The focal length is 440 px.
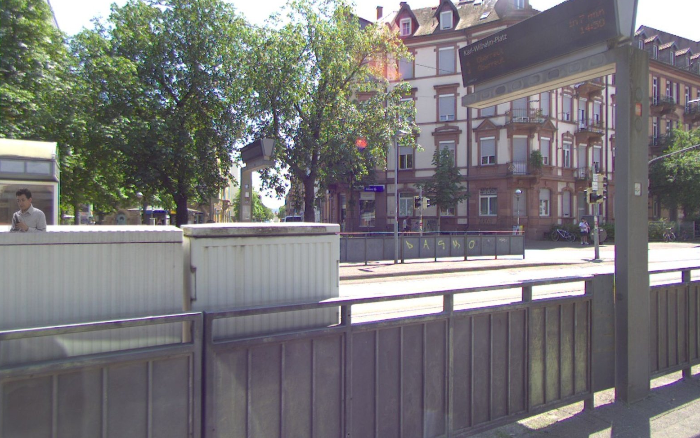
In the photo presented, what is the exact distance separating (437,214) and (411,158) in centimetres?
493

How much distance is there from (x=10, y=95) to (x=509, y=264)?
21.5 m

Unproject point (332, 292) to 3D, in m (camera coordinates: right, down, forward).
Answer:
(-0.35, 1.43, 8.97)

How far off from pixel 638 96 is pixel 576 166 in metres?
37.3

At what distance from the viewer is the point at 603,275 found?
355 centimetres

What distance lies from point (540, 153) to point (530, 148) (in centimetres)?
243

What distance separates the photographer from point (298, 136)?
21.1m

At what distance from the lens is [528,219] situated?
33.4 meters

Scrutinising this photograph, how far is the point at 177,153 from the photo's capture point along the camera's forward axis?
780 inches

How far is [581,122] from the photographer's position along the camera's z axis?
1470 inches

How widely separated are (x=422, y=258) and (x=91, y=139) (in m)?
15.0

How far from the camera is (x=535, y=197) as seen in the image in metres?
33.8

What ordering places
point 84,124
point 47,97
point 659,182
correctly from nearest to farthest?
point 84,124 → point 47,97 → point 659,182

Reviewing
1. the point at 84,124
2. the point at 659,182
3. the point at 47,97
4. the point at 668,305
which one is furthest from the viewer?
the point at 659,182

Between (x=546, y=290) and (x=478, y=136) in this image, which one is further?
(x=478, y=136)

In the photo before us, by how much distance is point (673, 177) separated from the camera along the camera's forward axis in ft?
121

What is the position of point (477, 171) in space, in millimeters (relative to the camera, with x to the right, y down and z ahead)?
(9789, -3487, 34318)

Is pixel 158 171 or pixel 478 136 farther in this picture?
pixel 478 136

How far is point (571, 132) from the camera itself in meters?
36.3

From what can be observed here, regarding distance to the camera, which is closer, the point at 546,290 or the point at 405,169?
the point at 546,290

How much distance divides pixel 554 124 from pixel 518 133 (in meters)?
3.99

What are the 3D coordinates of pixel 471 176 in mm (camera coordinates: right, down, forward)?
(9360, -3183, 34520)

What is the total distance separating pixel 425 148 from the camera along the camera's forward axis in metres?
36.1
